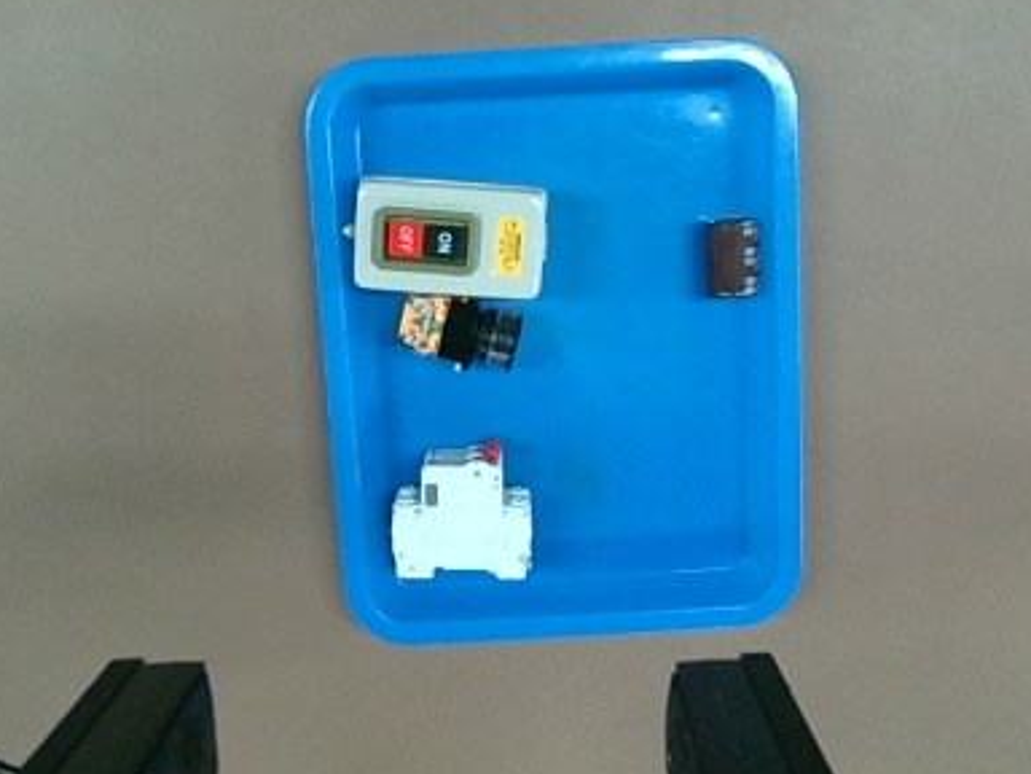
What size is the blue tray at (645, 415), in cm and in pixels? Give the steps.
Physical size ≈ 33.1 cm
Edges: (546, 48), (580, 633)
Size in pixels = √((580 - 546)² + (633 - 48)²) = 586 px
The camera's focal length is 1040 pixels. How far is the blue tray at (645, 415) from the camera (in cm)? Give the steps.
Distance = focal length × physical size / size in pixels = 1040 × 33.1 / 586 = 58.7 cm
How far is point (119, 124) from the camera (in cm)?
58.2
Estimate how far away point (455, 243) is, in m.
0.540
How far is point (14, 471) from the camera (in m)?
0.617
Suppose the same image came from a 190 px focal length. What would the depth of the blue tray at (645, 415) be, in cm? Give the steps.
Distance = focal length × physical size / size in pixels = 190 × 33.1 / 586 = 10.7 cm
